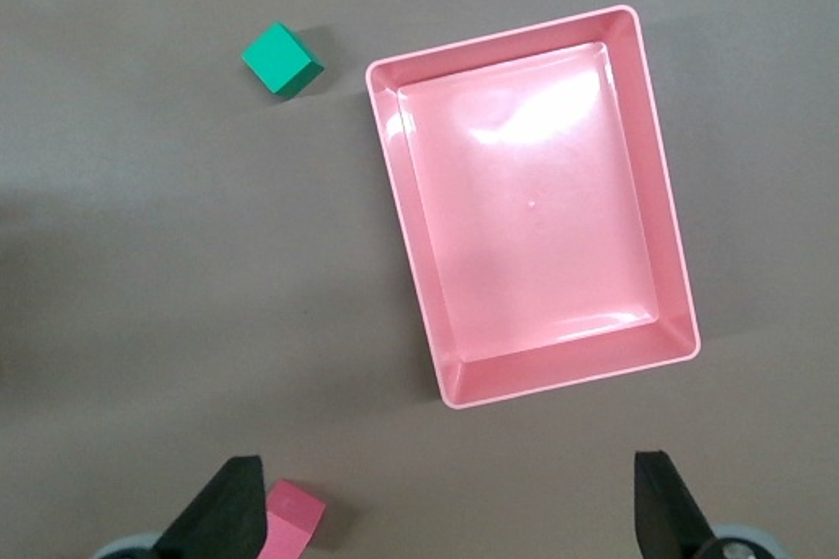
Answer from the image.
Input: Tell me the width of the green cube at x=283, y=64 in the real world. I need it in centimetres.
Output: Approximately 6.1 cm
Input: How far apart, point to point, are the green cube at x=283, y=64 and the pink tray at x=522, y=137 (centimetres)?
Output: Approximately 24.2 cm
